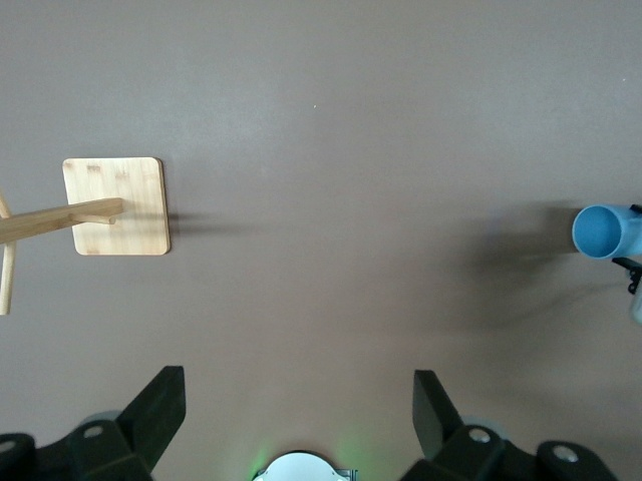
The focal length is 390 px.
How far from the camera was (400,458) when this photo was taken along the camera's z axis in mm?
722

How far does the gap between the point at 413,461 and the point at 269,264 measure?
46.0 centimetres

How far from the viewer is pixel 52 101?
607mm

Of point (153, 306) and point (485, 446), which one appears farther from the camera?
point (153, 306)

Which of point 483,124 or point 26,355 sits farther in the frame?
point 26,355

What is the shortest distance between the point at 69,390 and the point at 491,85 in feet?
2.949

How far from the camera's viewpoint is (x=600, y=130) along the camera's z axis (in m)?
0.581

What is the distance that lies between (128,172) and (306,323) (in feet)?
1.247

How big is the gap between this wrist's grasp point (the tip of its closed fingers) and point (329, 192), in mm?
478

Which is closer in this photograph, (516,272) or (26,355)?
(516,272)

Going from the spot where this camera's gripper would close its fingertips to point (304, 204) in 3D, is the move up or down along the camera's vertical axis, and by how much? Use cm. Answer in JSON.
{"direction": "up", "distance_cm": 12.6}

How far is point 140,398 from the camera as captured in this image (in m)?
0.127

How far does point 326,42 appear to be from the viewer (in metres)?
0.571

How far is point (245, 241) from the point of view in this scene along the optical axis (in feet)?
2.110

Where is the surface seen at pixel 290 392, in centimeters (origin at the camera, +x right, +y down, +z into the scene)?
(-6.1, 26.7, 70.2)

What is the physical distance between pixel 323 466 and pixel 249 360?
24.7cm

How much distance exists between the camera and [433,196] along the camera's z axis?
613mm

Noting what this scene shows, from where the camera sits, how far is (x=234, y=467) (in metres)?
0.744

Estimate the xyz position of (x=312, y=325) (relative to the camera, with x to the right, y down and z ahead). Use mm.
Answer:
(-20, 139, 671)

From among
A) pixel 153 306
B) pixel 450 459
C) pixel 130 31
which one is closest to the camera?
pixel 450 459

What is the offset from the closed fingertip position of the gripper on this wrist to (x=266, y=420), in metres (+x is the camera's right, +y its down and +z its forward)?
(-0.097, 0.263, 0.553)

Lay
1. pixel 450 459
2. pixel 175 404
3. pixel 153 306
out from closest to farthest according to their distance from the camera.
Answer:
1. pixel 450 459
2. pixel 175 404
3. pixel 153 306

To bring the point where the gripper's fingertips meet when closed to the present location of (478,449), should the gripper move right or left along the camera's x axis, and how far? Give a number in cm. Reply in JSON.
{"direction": "right", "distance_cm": 5.1}

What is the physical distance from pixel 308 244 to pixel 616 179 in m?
0.489

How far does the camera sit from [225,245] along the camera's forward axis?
25.44 inches

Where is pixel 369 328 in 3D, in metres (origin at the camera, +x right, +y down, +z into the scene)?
(0.078, 0.143, 0.667)

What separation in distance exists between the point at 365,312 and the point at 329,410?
0.663 feet
